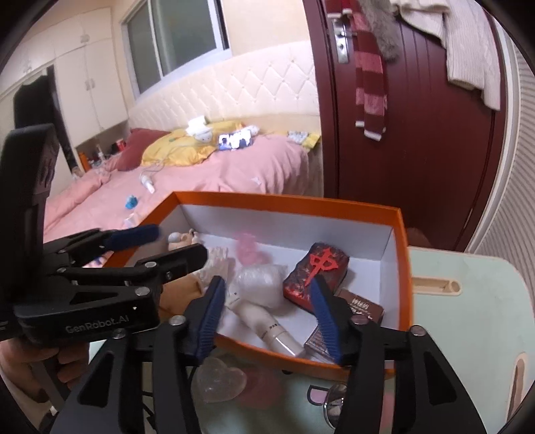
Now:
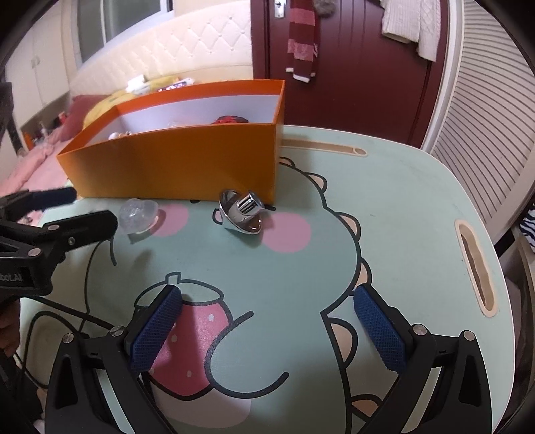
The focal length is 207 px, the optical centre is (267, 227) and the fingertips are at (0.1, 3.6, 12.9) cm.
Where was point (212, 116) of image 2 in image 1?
[303, 238]
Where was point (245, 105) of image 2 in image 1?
[345, 232]
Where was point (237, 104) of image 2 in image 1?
[334, 229]
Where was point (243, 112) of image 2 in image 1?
[343, 240]
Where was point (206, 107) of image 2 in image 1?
[293, 226]
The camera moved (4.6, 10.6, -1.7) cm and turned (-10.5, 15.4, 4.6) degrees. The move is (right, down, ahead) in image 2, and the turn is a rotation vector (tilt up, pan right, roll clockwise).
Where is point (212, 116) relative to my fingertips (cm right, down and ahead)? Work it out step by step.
Match in image 1: (303, 238)
Lens distortion: too large to triangulate
Depth by eye ≈ 21.5 cm
Right of the camera ≈ -6.5 cm
Down from the camera ≈ -13.3 cm
From the fingertips = (right, down, depth) - fingertips = (-6.5, -13.3, 21.5) - (0.1, 3.6, 12.9) = (-6.6, -16.9, 8.6) cm
Is that point where the fingertips would close? no
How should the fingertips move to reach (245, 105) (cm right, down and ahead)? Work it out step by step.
Match in image 1: (345, 232)
Lens distortion: too large to triangulate
Depth by eye ≈ 20.4 cm
Right of the camera ≈ -2.5 cm
Down from the camera ≈ -13.8 cm
From the fingertips = (right, down, depth) - fingertips = (-2.5, -13.8, 20.4) - (0.1, 3.6, 12.9) = (-2.6, -17.4, 7.5) cm
Is that point where the fingertips would close? no
